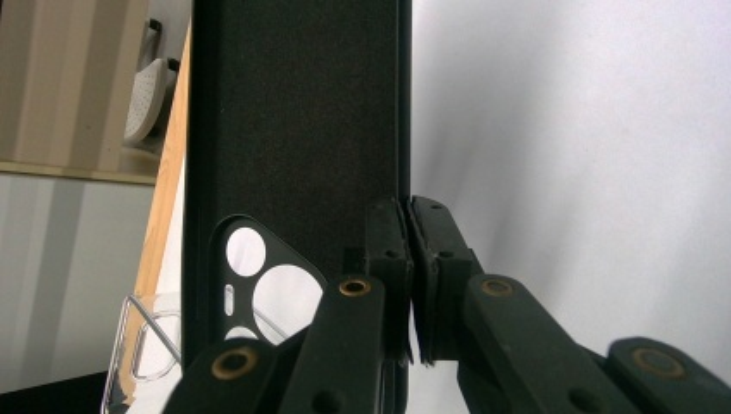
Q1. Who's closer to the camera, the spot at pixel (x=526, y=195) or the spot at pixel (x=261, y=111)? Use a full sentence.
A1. The nearer to the camera, of the spot at pixel (x=526, y=195) and the spot at pixel (x=261, y=111), is the spot at pixel (x=261, y=111).

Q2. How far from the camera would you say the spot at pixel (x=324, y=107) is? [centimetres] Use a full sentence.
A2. In camera coordinates, the spot at pixel (x=324, y=107) has a depth of 10.4 centimetres.

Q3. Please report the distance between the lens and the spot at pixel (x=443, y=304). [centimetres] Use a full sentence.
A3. The scene depth at the spot at pixel (x=443, y=304) is 7.6 centimetres.

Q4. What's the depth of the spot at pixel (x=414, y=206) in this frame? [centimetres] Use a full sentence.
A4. Relative to the camera, the spot at pixel (x=414, y=206) sits at a depth of 9.4 centimetres.

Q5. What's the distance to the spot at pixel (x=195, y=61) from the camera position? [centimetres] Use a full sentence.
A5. The camera is separated from the spot at pixel (x=195, y=61) by 11.6 centimetres.

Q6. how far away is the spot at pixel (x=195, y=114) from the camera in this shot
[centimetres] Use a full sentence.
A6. The spot at pixel (x=195, y=114) has a depth from the camera of 11.7 centimetres.

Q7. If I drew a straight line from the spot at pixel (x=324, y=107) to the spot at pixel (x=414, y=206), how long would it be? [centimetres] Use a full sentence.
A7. The actual distance between the spot at pixel (x=324, y=107) and the spot at pixel (x=414, y=206) is close to 3.7 centimetres.

